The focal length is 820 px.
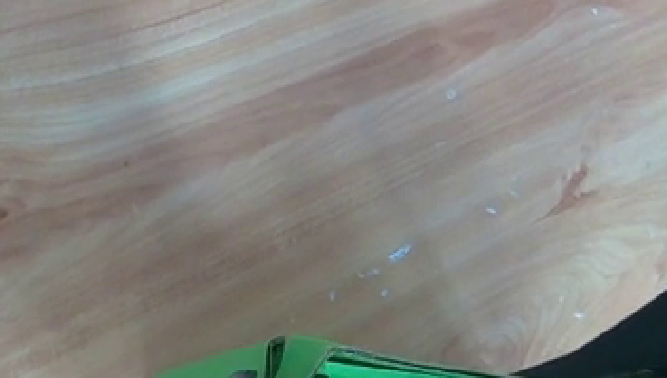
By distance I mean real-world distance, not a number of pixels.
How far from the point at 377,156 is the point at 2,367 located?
0.410ft

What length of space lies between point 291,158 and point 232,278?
0.039 metres

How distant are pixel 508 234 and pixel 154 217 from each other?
0.399 feet

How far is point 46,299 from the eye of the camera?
0.207 meters

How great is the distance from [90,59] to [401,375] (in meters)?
0.119

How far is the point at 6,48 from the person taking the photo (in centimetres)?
20.7

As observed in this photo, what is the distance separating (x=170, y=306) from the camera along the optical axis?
0.223m

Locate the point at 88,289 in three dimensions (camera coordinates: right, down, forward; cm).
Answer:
(-6.5, 2.7, 21.3)

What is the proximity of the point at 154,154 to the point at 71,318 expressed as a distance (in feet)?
0.162

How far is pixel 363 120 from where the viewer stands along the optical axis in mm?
255

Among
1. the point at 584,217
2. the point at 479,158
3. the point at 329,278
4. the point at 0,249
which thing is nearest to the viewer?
the point at 0,249

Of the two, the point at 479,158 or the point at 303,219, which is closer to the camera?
the point at 303,219

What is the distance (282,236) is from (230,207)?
18 millimetres

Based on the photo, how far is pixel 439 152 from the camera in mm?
268

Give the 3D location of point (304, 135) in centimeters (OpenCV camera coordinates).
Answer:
(-0.9, -1.5, 24.5)

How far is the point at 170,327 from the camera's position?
0.223 m

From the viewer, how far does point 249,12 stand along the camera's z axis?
0.785 feet

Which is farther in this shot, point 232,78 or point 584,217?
point 584,217

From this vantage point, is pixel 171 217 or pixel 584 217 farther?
pixel 584 217

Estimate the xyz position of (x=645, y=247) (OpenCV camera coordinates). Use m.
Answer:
(0.115, 0.022, 0.310)

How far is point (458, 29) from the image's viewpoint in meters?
0.273

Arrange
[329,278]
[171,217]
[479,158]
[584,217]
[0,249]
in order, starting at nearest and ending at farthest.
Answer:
[0,249] → [171,217] → [329,278] → [479,158] → [584,217]

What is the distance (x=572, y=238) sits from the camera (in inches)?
11.55
